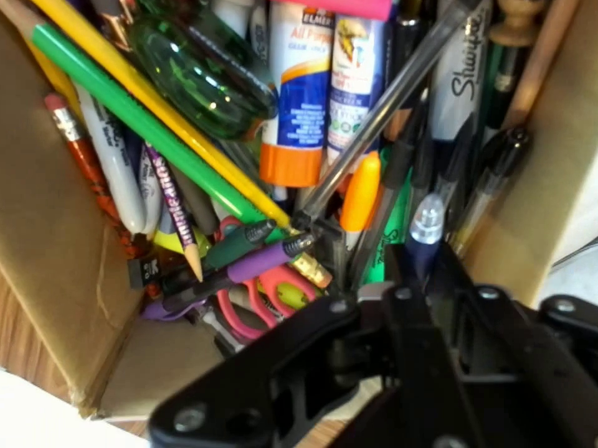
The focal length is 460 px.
1. Which would the camera see as farther away: the point at (151, 179) or the point at (412, 368)?
The point at (151, 179)
2. Which would the camera see as farther away: the point at (55, 44) or the point at (151, 225)?
The point at (151, 225)
3. Say the depth of the point at (377, 103).
18.0 cm
4. Camera-to-point at (401, 149) range?
18.8 cm
